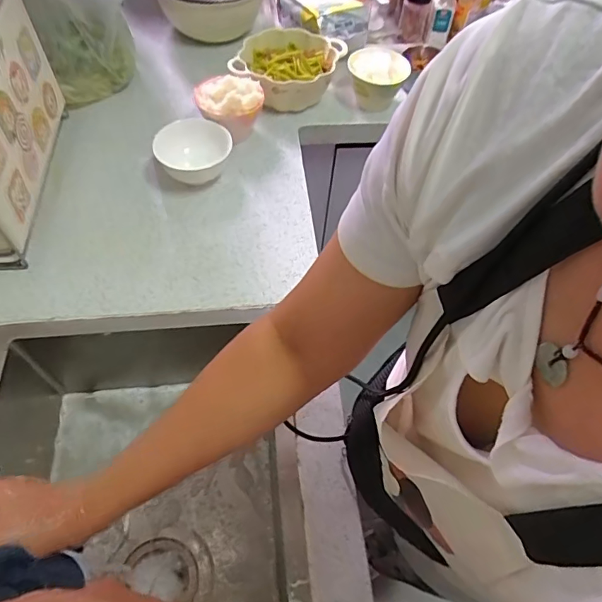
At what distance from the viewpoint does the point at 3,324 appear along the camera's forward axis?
25.55 inches

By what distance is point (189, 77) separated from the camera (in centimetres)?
104.4

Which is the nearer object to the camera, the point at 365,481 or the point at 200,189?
the point at 365,481

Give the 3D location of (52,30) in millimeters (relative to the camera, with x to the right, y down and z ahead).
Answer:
(-426, -464, 805)

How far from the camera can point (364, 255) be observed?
11.90 inches

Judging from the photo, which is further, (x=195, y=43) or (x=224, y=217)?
(x=195, y=43)

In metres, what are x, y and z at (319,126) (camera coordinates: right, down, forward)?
(0.036, -0.347, 0.935)

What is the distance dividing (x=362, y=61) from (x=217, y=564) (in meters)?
0.90

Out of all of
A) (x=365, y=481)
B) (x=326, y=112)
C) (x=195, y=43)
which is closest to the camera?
(x=365, y=481)

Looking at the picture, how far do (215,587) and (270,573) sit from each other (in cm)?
8.0

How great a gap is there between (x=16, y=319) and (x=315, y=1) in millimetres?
912

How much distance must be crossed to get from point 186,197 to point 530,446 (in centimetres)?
70.4

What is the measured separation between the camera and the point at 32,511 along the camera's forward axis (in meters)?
0.34

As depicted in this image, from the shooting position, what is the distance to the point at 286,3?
3.465 ft

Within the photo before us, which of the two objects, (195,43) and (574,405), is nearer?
(574,405)

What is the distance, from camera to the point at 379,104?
941 millimetres

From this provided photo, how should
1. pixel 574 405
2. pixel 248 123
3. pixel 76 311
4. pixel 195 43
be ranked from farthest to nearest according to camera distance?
pixel 195 43
pixel 248 123
pixel 76 311
pixel 574 405

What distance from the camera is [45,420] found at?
0.77 m

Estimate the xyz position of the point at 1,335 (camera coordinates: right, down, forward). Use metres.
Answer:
(-0.409, 0.048, 0.640)

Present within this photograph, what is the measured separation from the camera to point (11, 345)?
0.64 metres

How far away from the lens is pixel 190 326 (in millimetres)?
669

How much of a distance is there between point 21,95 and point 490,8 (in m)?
0.96

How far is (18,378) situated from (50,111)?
435mm
